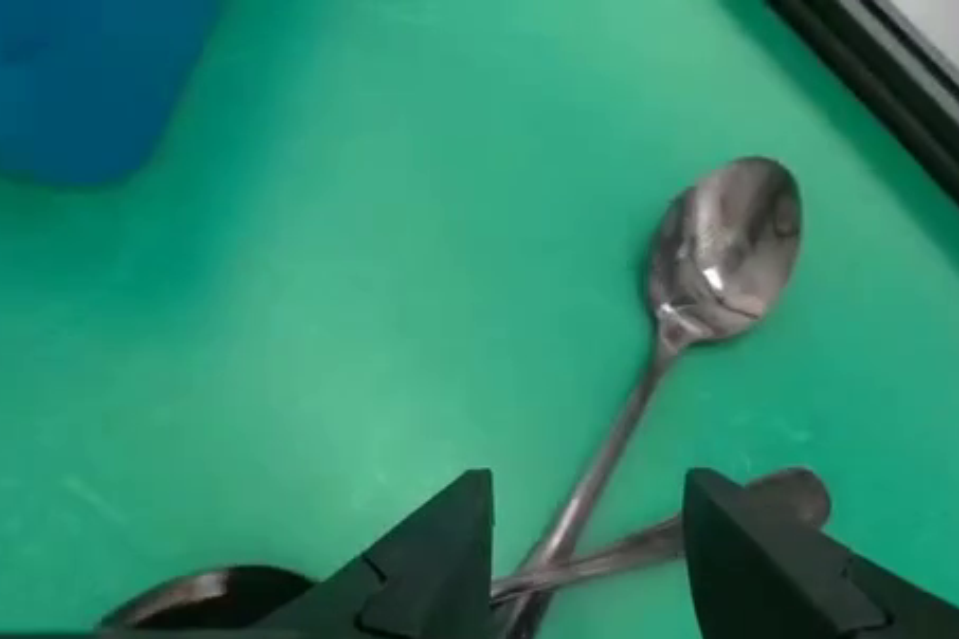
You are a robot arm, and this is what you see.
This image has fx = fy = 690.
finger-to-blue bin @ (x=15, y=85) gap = 0.157 m
